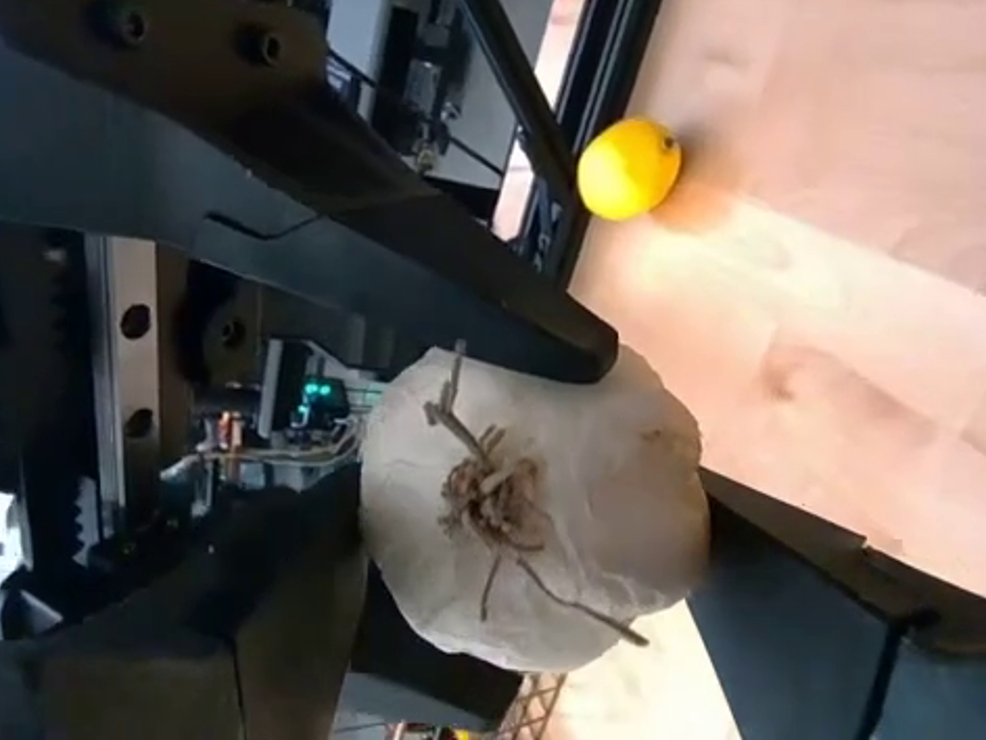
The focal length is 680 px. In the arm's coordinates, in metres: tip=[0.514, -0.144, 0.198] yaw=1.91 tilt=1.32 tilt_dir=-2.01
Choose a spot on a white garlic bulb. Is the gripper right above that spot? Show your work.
White garlic bulb: at (531, 511)
Spot straight below the gripper: right of the image
Error right in the image ≈ 0.025 m (as if seen from straight overhead; perspective puts the point's pixel left of the landing spot)
Error up in the image ≈ -0.009 m
Image right, in the arm's axes = (cos(yaw), sin(yaw)) = (cos(1.91), sin(1.91)) = (-0.333, 0.943)
Image up, in the arm's axes = (-sin(yaw), cos(yaw)) = (-0.943, -0.333)
Move = error right × image right + error up × image up = 0.025 × (-0.333, 0.943) + (-0.009) × (-0.943, -0.333) = (0.000, 0.027) m
Target = tip + move = (0.514, -0.144) + (0.000, 0.027) = (0.514, -0.117) m
Distance to move = √(0.000² + 0.027²) = 0.027 m
Lined up (within 0.02 m)? 0.027 ≥ 0.02, so no
